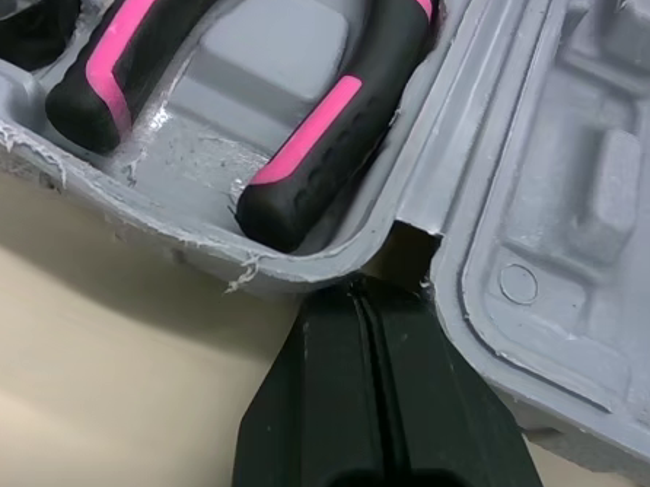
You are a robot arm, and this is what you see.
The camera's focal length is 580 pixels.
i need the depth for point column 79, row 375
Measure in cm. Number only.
9.5
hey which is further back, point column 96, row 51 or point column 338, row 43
point column 338, row 43
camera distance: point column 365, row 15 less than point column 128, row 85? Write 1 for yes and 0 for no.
0
